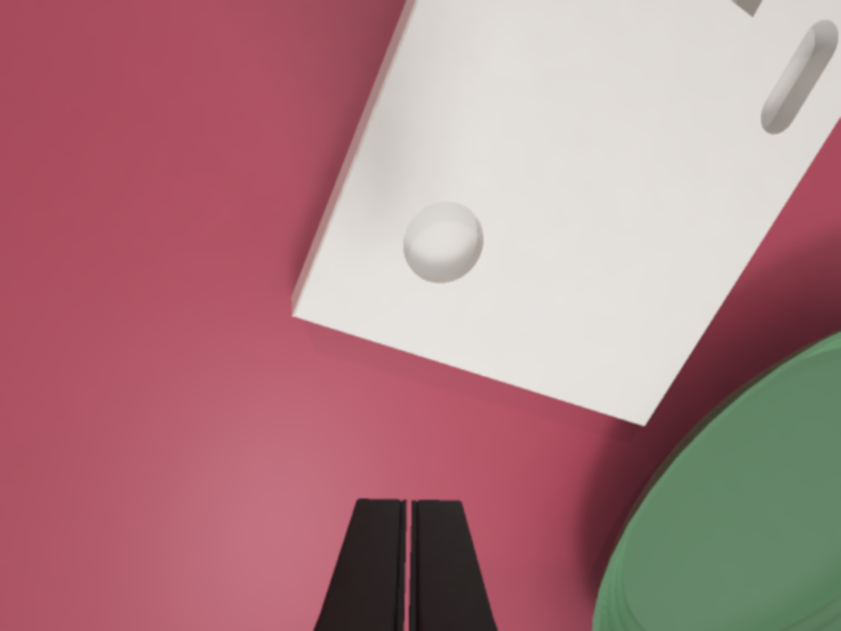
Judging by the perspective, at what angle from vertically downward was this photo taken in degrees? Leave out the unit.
26
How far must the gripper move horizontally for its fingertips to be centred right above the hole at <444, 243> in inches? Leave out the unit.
1.6
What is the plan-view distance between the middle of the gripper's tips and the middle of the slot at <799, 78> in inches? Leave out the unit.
5.2
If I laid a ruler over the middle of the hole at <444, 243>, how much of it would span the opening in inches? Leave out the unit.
0.8
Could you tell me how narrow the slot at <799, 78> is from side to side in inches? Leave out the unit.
0.4
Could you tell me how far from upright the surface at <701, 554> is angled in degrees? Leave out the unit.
90
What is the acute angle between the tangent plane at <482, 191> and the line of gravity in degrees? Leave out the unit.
90
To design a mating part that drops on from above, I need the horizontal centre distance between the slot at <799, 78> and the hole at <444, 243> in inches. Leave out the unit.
3.8
